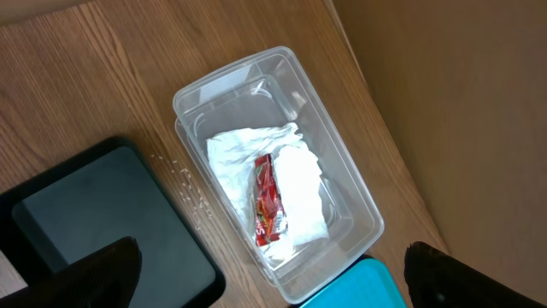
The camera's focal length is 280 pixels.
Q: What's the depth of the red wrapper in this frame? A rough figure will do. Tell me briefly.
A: About 41 cm from the camera.
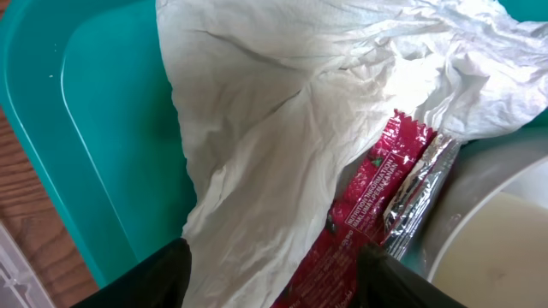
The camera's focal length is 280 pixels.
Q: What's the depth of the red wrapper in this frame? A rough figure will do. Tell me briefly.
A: About 12 cm from the camera.
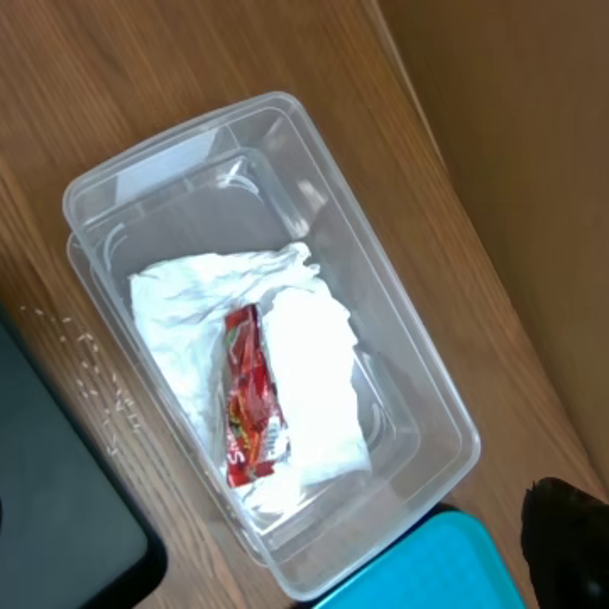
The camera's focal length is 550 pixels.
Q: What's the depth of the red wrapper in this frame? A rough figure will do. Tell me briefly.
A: About 41 cm from the camera.
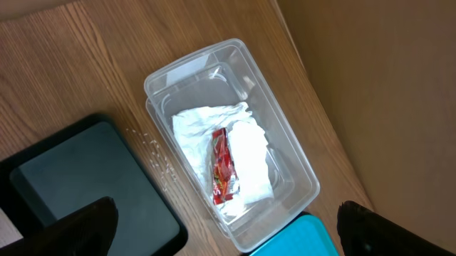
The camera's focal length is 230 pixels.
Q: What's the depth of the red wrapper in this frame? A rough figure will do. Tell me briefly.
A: About 41 cm from the camera.
